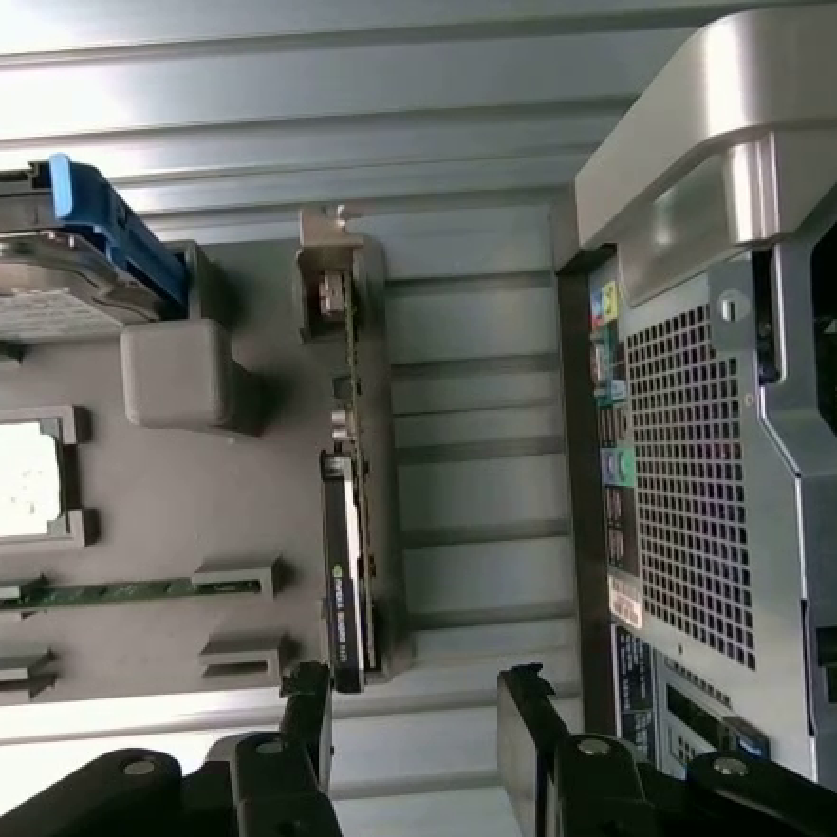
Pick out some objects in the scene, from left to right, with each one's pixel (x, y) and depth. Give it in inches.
1. gray plastic block: [183, 374], 8.2 in
2. gray plastic block: [209, 297], 12.8 in
3. gray plastic block: [259, 657], 13.0 in
4. gray plastic block: [262, 574], 12.9 in

